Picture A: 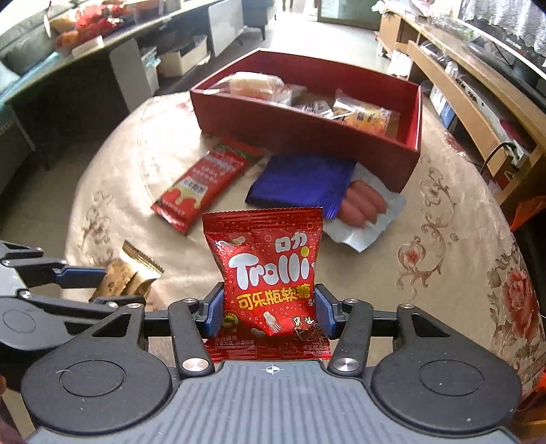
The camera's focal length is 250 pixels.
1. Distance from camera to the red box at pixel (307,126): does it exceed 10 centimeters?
yes
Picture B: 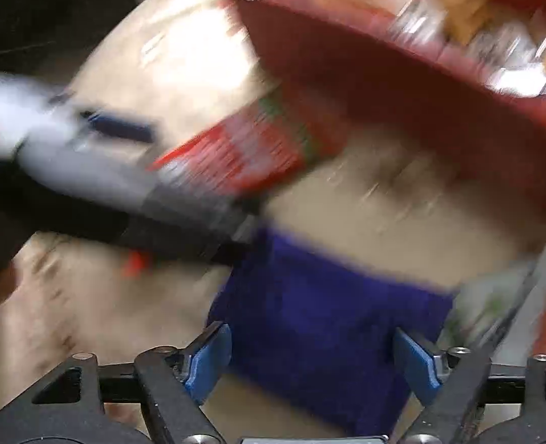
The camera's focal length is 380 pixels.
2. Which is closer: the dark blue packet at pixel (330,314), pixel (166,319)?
the dark blue packet at pixel (330,314)
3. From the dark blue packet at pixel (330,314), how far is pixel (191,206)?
6.5 centimeters
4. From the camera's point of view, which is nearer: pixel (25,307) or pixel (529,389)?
pixel (529,389)
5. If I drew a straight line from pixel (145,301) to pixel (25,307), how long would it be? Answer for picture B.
10.6 centimeters
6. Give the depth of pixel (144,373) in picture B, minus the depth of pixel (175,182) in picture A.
-18.7 centimeters
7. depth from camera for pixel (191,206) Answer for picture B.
12.2 centimeters
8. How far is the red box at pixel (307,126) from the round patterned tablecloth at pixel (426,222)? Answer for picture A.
16.5 centimeters
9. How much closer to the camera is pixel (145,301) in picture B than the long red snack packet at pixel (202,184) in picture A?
6.5 centimeters
